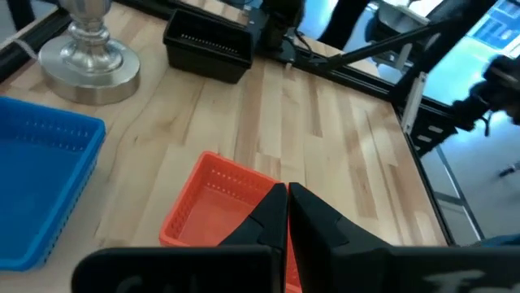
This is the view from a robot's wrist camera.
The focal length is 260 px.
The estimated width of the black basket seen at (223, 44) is 16 cm.
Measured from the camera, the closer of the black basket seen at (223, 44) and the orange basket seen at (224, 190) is the orange basket.
